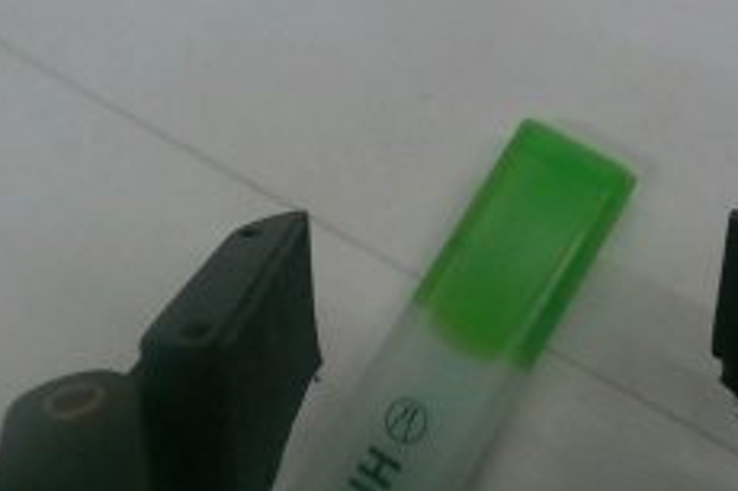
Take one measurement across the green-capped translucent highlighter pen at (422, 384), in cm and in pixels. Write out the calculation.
True size ≈ 2.3 cm
Endpoints: (377, 356), (496, 431)
Size in the image = √((496 − 377)² + (431 − 356)²) = 141 px
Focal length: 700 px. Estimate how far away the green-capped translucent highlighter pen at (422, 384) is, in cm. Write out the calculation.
Depth = focal length × true size / size in the image = 700 × 2.3 / 141 = 11.4 cm
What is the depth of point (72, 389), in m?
0.065
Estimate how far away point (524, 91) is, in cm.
13.9
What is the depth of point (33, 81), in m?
0.152
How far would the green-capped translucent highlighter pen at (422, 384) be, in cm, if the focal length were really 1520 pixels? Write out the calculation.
Depth = focal length × true size / size in the image = 1520 × 2.3 / 141 = 24.8 cm
